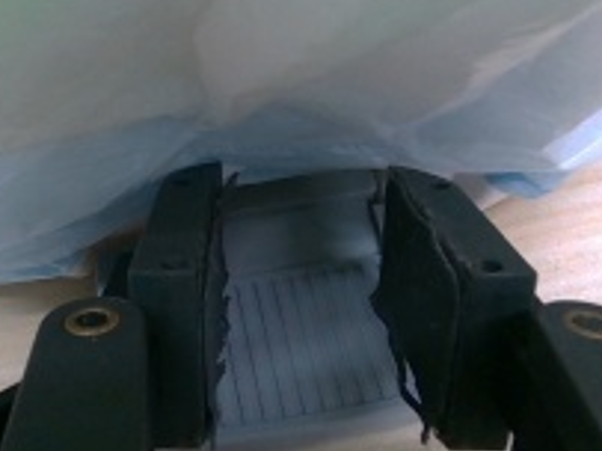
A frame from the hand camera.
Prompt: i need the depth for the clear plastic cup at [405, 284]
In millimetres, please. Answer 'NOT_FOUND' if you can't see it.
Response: NOT_FOUND

